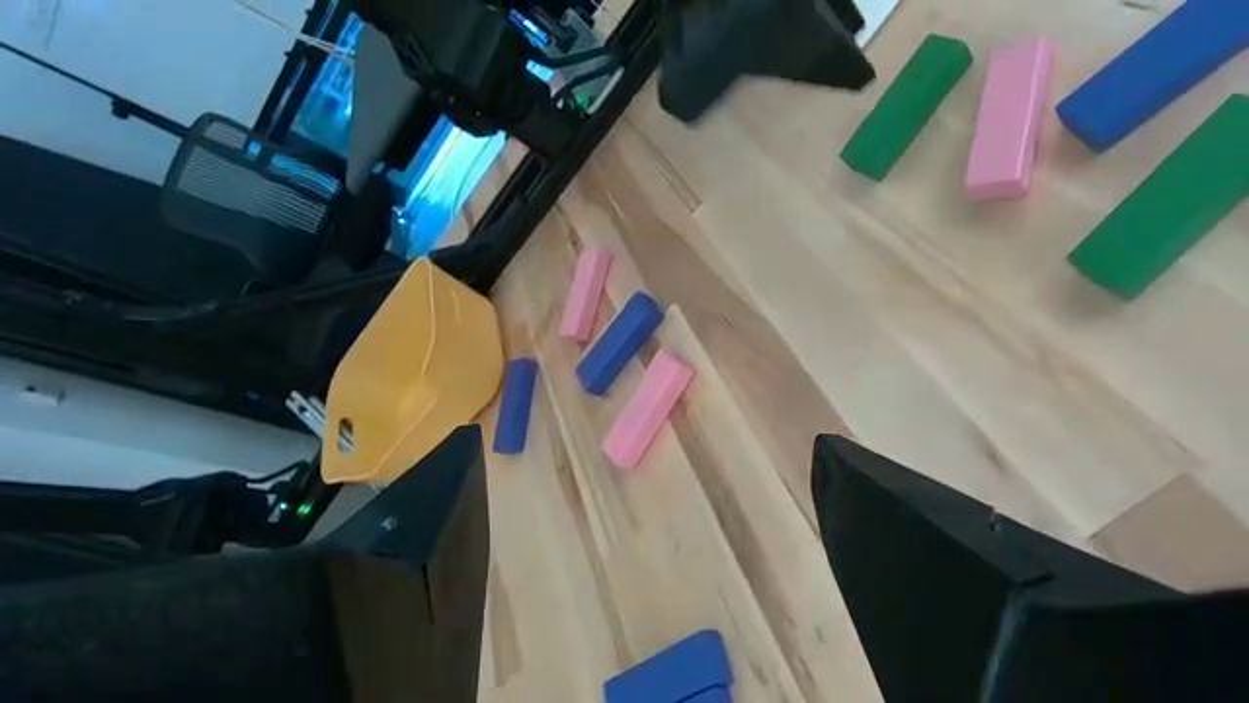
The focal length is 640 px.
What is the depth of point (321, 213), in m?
2.53
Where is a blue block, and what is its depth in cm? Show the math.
Location: (1199, 38)
Opposite edges: (1139, 40), (1180, 94)
Span in pixels = sqrt((1180 - 1139)**2 + (94 - 40)**2) = 68 px
True span ~ 2.7 cm
Distance = focal length * true span / span in pixels = 640 * 2.7 / 68 = 25.4 cm
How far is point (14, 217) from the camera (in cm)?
209.5
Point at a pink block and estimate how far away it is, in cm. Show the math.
Location: (1011, 98)
Opposite edges: (978, 112), (1039, 124)
Span in pixels = sqrt((1039 - 978)**2 + (124 - 112)**2) = 62 px
True span ~ 2.6 cm
Distance = focal length * true span / span in pixels = 640 * 2.6 / 62 = 26.8 cm
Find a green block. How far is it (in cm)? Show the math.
Location: (1195, 188)
Opposite edges: (1153, 173), (1208, 229)
Span in pixels = sqrt((1208 - 1153)**2 + (229 - 173)**2) = 78 px
True span ~ 2.7 cm
Distance = focal length * true span / span in pixels = 640 * 2.7 / 78 = 22.2 cm
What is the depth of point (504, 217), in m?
0.61
